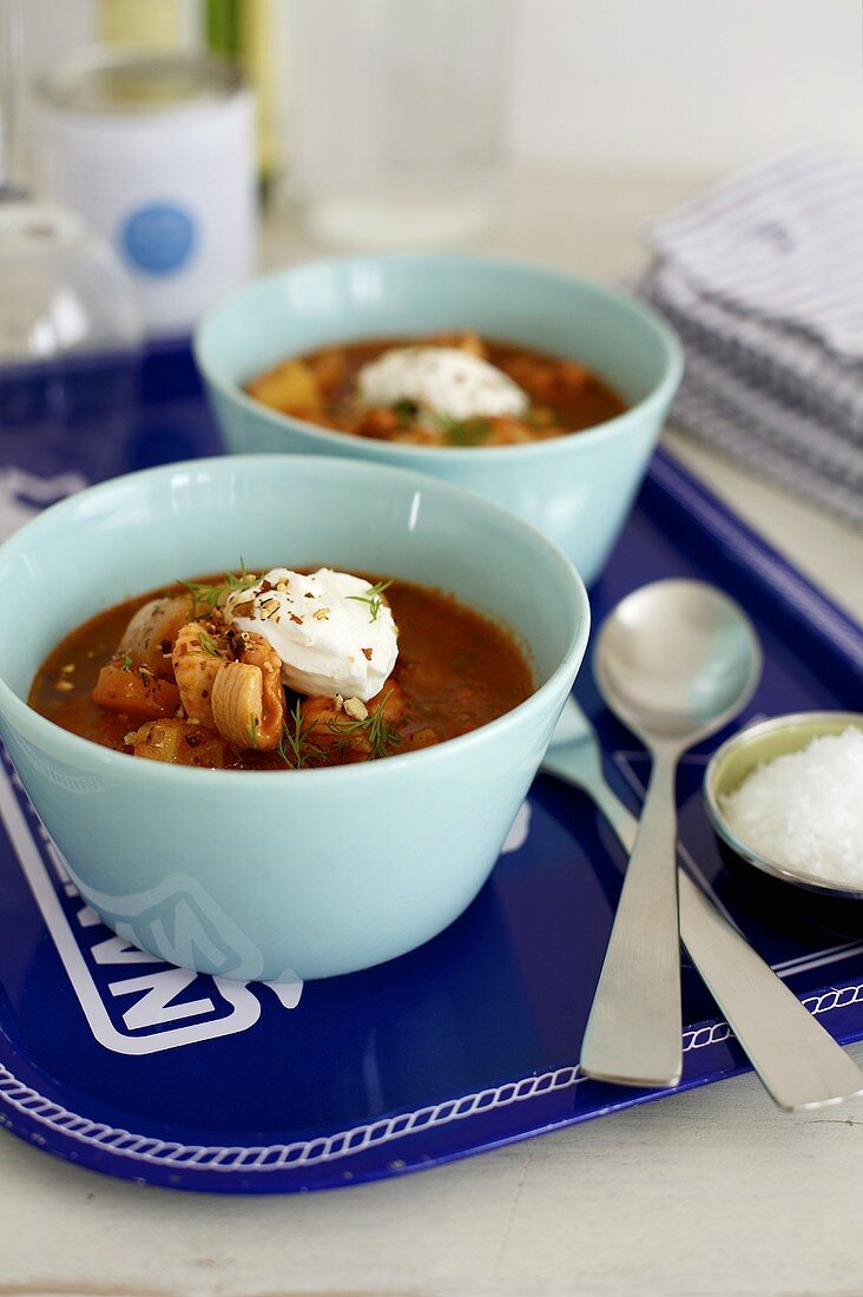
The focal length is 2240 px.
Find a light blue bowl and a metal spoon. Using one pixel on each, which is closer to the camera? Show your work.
Light blue bowl: at (491, 307), depth ≈ 78.2 cm
Metal spoon: at (667, 709), depth ≈ 63.8 cm
Compare the depths: 63.8 < 78.2
Closer to the camera: metal spoon
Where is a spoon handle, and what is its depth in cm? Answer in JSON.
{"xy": [641, 955], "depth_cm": 53.9}
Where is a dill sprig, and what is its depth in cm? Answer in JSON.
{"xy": [219, 587], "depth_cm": 58.3}
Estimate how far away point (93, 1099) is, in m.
0.516
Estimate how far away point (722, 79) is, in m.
1.111
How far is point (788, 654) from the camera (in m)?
0.678
